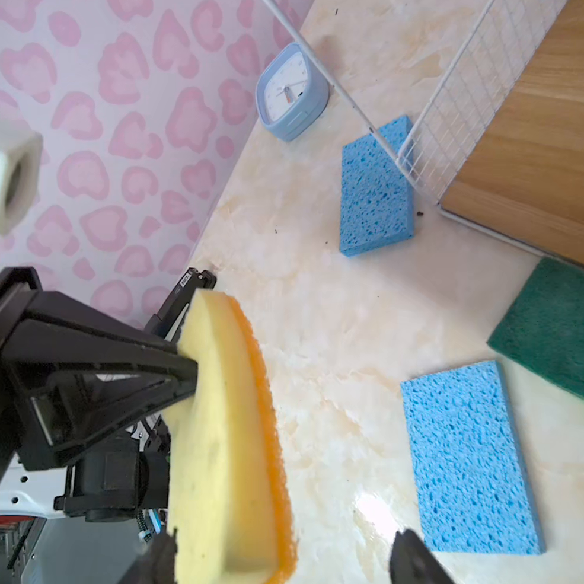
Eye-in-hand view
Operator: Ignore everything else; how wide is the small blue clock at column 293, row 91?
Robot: 9.1 centimeters
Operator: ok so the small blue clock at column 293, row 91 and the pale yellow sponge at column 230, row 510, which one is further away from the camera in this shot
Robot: The small blue clock
